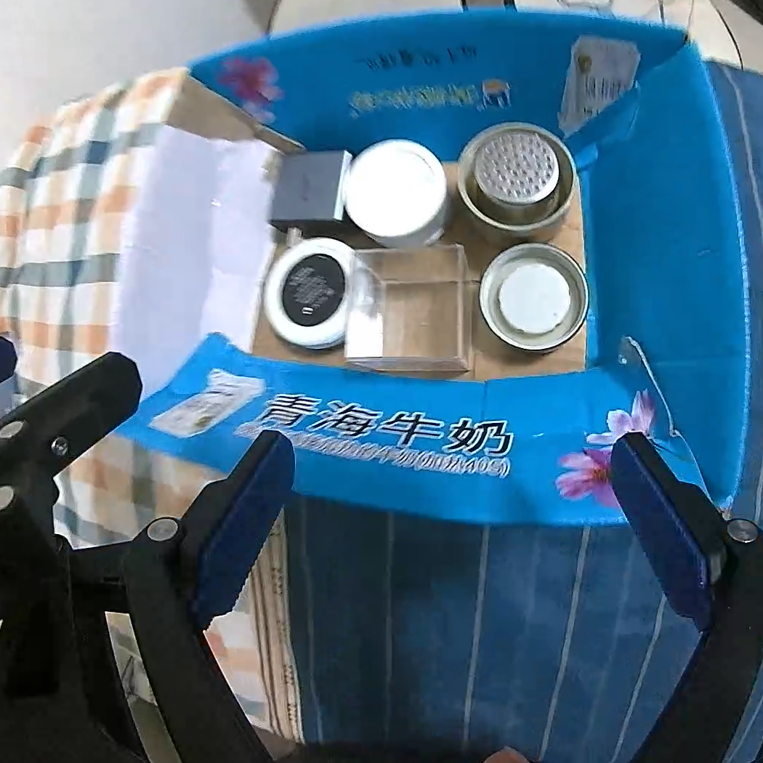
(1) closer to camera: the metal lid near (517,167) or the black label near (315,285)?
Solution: the metal lid
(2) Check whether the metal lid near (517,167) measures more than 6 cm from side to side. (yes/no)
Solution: no
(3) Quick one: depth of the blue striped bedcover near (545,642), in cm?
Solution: 25.4 cm
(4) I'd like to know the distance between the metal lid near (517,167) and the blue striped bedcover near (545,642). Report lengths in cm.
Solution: 32.0 cm
